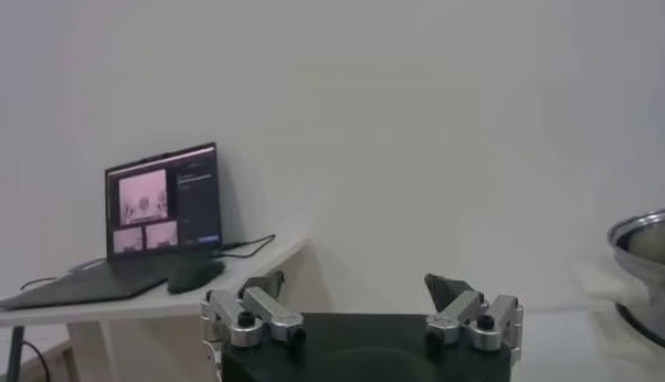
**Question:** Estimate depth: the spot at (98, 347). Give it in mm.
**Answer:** 906 mm, roughly.

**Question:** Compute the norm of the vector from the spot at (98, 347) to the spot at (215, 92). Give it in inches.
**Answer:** Around 27.3 in.

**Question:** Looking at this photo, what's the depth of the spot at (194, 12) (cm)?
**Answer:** Its depth is about 88.9 cm.

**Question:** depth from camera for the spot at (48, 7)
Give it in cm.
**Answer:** Looks like 104.8 cm.

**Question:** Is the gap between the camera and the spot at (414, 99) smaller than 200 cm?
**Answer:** yes

